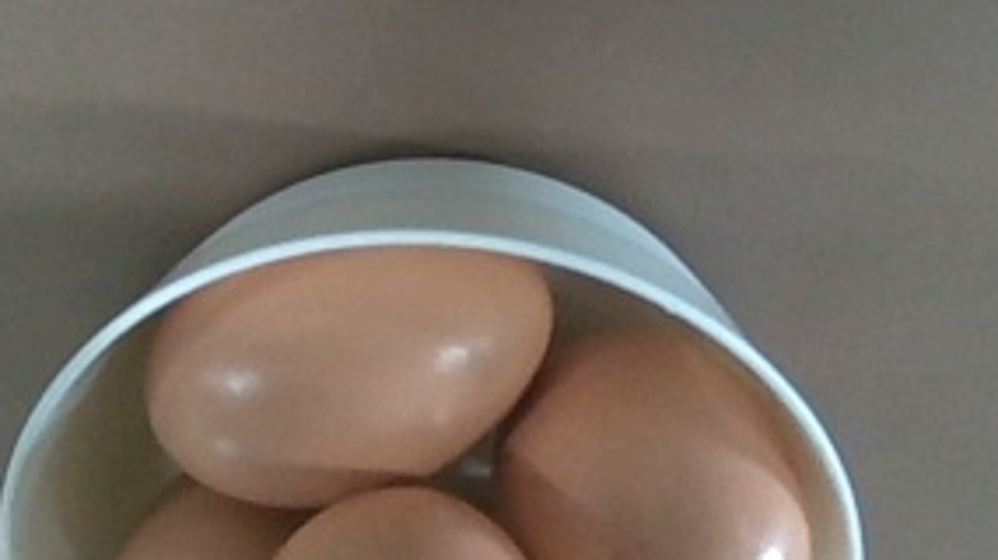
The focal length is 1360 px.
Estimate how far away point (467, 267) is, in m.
0.18
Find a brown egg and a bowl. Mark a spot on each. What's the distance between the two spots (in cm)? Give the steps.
Brown egg: at (313, 379), depth ≈ 17.7 cm
Bowl: at (89, 467), depth ≈ 19.8 cm
Offset in the image plane ≈ 3.8 cm
Depth offset = 19.8 - 17.7 = 2.1 cm
Total distance = √(offset in the image plane² + depth offset²) = √(3.8² + 2.1²) = 4.3 cm
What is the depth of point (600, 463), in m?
0.18
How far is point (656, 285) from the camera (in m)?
0.17
